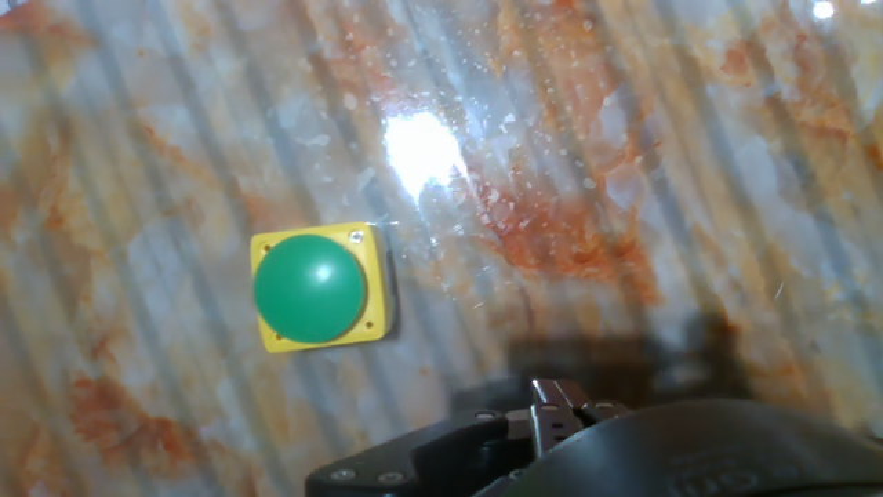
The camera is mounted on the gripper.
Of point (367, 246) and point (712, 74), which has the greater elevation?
point (367, 246)
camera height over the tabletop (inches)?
17 in
